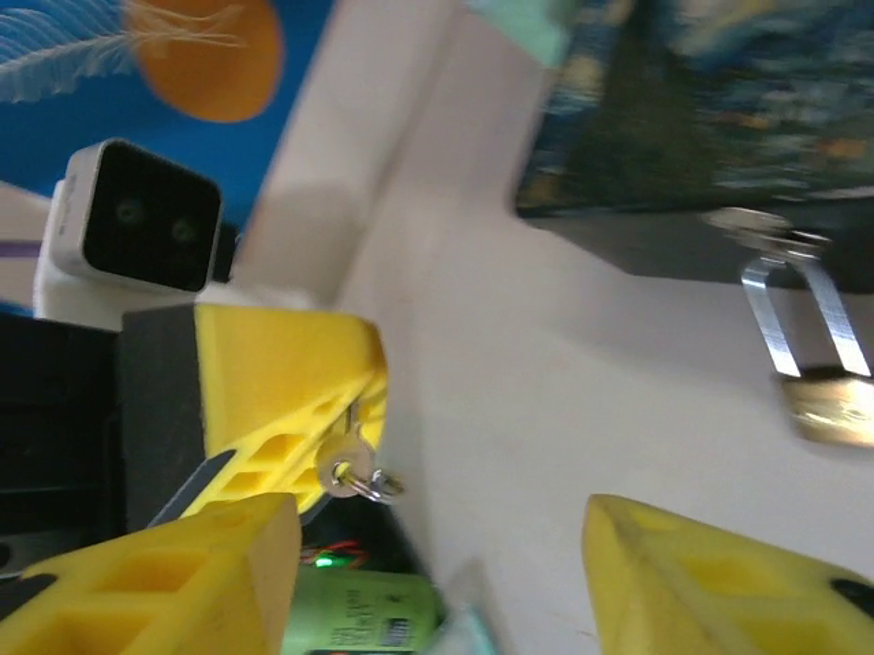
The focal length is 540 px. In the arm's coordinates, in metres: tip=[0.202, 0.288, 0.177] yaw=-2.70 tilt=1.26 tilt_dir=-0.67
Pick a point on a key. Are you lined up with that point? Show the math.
Key: pixel (342, 471)
Where the gripper would land, going straight down: (854, 588)
Gap right in the image ~ -0.034 m
Gap up in the image ~ 0.016 m
Image right, in the arm's axes = (cos(yaw), sin(yaw)) = (cos(-2.70), sin(-2.70)) = (-0.904, -0.427)
Image up, in the arm's axes = (-sin(yaw), cos(yaw)) = (0.427, -0.904)
Move = gap right * image right + gap up * image up = -0.034 * (-0.904, -0.427) + 0.016 * (0.427, -0.904) = (0.038, 0.000) m
New position = tip + move = (0.202, 0.288) + (0.038, 0.000) = (0.240, 0.288) m
Distance to move = sqrt(0.038**2 + 0.000**2) = 0.038 m
Lined up (within 0.02 m)? 0.038 >= 0.02, so no
